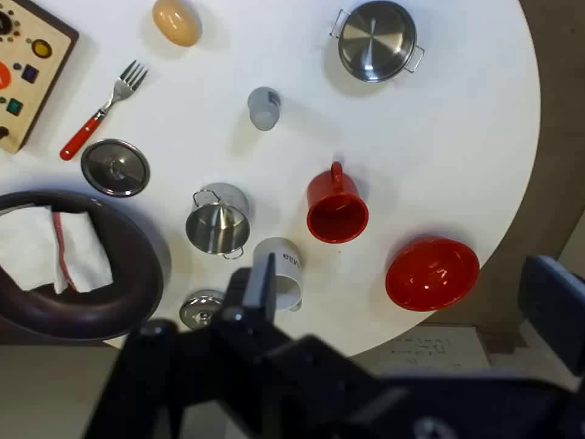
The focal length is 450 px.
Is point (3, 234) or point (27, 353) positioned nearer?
point (3, 234)

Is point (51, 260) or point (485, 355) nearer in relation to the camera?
point (51, 260)

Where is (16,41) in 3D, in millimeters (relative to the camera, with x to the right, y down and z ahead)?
(-325, -211, 542)

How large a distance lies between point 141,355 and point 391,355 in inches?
73.03

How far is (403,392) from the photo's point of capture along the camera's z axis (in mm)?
82

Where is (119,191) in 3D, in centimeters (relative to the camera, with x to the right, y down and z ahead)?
(-26.3, -4.2, 69.5)

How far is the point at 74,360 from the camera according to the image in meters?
1.650

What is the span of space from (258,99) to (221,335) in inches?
20.34

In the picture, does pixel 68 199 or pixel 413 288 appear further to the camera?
pixel 413 288

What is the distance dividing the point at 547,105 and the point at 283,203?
1.158 m

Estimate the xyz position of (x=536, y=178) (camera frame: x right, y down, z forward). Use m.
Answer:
(0.889, -0.148, 1.592)

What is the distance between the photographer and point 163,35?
0.577 metres

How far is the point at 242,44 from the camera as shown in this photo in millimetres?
589

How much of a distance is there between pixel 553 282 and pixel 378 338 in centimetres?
83.7

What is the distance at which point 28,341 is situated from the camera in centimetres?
169.6

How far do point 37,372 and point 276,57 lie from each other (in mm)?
1515

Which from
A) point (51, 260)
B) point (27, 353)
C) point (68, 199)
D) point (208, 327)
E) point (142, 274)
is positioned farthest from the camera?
point (27, 353)

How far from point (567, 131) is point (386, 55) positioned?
4.022ft

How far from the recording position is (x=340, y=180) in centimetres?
64.1

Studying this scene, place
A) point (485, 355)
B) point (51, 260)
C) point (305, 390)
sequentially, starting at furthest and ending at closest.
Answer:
point (485, 355) → point (51, 260) → point (305, 390)

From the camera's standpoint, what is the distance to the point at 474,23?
23.31 inches

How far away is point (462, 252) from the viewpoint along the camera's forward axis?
76.0 centimetres

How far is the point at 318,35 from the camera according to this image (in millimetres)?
589
